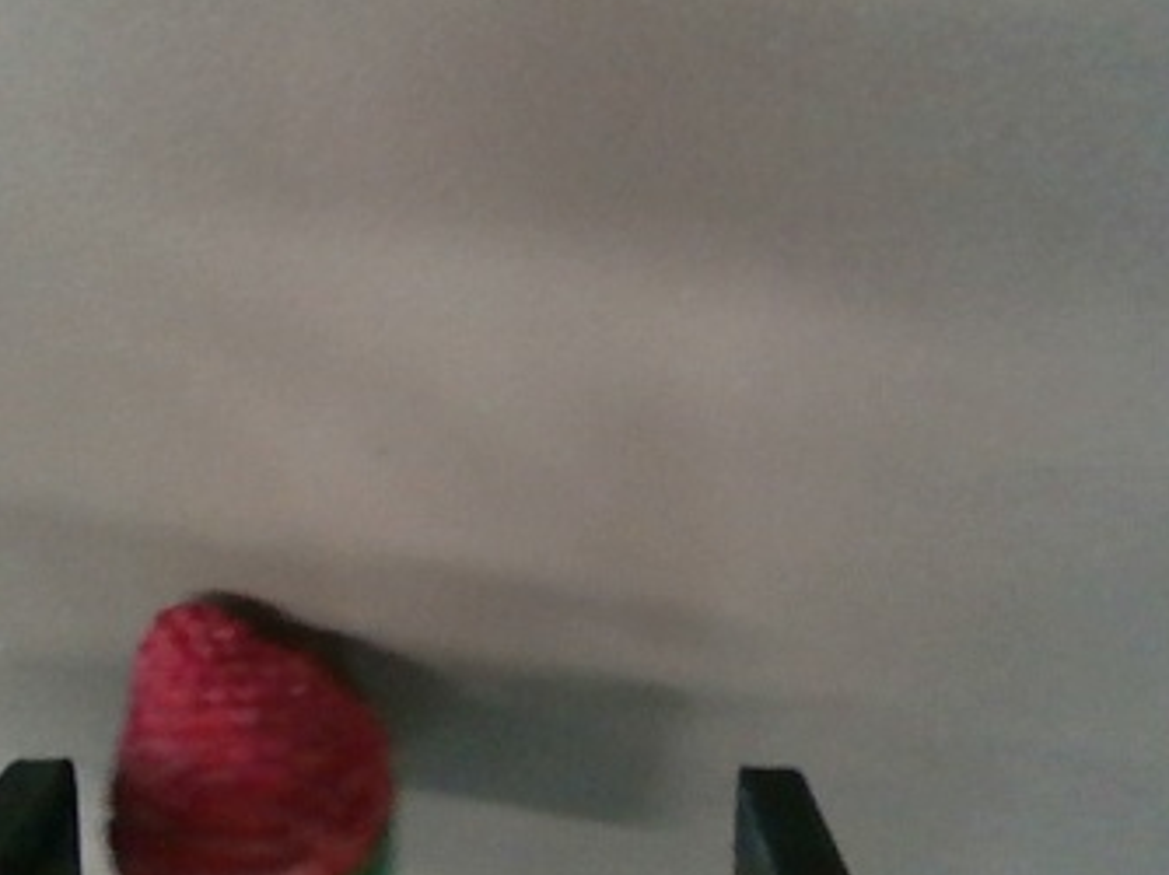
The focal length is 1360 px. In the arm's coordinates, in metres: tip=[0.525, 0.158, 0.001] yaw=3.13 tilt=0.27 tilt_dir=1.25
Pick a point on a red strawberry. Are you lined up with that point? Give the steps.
Red strawberry: at (257, 761)
Spot straight below the gripper: (425, 784)
Offset right in the image ≈ -0.014 m
Offset up in the image ≈ 0.021 m
Image right, in the arm's axes = (cos(yaw), sin(yaw)) = (cos(3.13), sin(3.13)) = (-1.000, 0.012)
Image up, in the arm's axes = (-sin(yaw), cos(yaw)) = (-0.012, -1.000)
Move = offset right * image right + offset up * image up = -0.014 * (-1.000, 0.012) + 0.021 * (-0.012, -1.000) = (0.014, -0.021) m
Goal = tip + move = (0.525, 0.158) + (0.014, -0.021) = (0.539, 0.137) m
Distance to move = sqrt(0.014^2 + (-0.021)^2) = 0.025 m
Lined up (within 0.02 m)? 0.025 >= 0.02, so no
